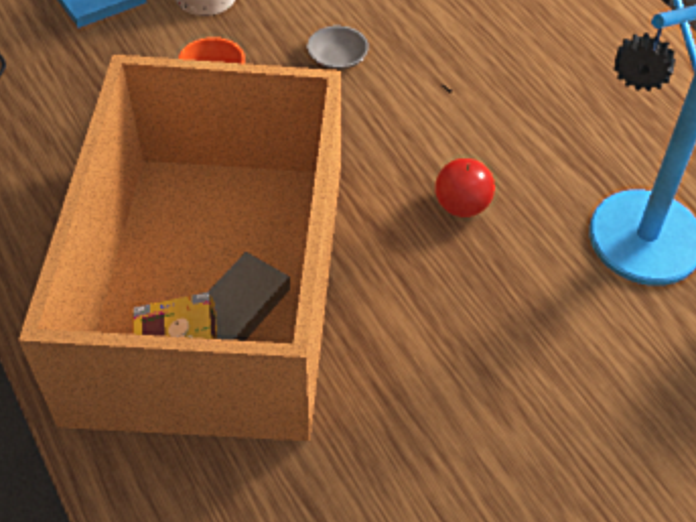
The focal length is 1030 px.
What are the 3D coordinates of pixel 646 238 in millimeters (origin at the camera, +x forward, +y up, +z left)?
(1236, 27, -364)

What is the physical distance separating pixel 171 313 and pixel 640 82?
1.780ft

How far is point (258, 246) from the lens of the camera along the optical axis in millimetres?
1245

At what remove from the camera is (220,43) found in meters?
1.33

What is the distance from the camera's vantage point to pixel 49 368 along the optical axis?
1.01 m

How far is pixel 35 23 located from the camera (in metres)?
1.48

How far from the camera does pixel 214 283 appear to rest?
121.4 cm

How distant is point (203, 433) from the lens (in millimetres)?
1103

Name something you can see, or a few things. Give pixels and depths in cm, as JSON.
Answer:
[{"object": "bowl", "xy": [337, 47], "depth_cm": 144.9}]

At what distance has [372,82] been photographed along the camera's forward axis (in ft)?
4.64

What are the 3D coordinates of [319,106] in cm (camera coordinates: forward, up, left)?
(121.7, 18.3, 3.3)

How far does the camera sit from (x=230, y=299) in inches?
45.99
